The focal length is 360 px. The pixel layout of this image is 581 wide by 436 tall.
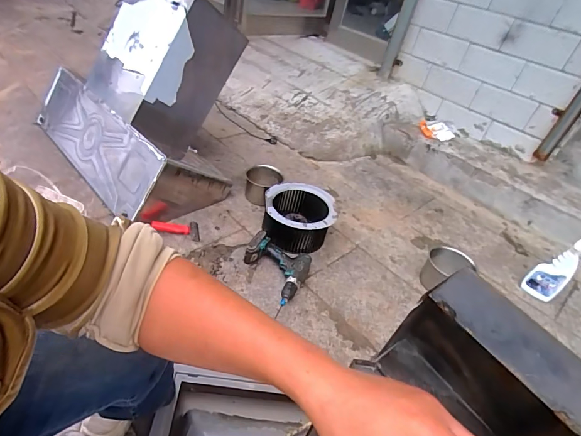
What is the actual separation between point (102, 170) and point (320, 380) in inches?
50.16

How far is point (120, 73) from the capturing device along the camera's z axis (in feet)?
4.309

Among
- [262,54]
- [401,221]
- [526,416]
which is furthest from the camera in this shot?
[262,54]

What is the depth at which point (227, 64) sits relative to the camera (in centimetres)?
128.9

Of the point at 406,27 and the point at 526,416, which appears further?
the point at 406,27

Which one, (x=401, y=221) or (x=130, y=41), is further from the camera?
(x=401, y=221)

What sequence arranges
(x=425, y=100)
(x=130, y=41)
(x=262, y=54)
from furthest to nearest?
(x=262, y=54)
(x=425, y=100)
(x=130, y=41)

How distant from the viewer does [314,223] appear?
117.4 cm

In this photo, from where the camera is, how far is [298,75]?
227.1 cm

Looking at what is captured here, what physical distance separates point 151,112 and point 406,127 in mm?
1322

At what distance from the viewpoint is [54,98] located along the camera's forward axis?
1560 millimetres

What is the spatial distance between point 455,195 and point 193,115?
127.8 cm

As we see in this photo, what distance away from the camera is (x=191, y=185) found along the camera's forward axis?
136.6 centimetres

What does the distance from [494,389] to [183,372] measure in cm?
61.7

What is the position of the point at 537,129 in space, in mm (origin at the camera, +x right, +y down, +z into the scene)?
(1236, -445, 1915)

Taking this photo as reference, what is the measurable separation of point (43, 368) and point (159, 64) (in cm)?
109.7

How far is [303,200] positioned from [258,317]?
41.39 inches

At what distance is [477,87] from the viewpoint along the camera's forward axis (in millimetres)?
2034

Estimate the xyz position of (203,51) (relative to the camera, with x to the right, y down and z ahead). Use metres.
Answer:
(-0.313, -0.589, 1.257)

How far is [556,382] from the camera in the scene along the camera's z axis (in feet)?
0.886

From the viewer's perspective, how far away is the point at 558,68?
181.0 centimetres

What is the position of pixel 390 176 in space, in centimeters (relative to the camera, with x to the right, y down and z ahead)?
(48.7, -20.3, 181.7)

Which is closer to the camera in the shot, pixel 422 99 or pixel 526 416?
pixel 526 416
